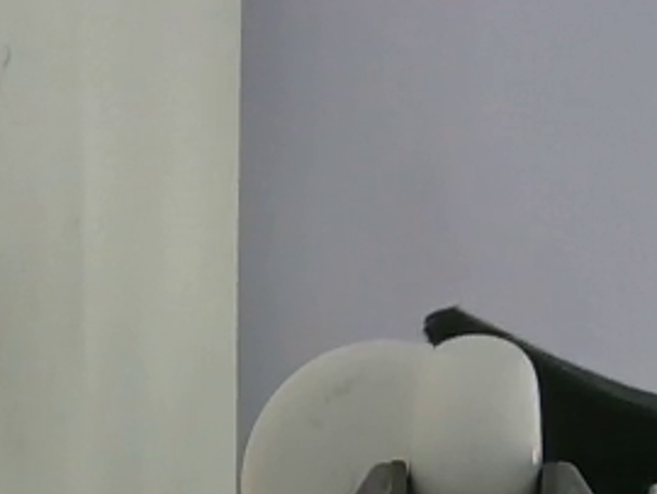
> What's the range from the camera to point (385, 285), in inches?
30.3 inches
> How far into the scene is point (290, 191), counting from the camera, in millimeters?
779 millimeters
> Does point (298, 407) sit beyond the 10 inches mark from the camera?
nope
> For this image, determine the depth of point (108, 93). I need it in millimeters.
462 millimeters
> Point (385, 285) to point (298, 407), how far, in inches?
24.3 inches
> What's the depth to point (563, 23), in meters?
0.746 meters
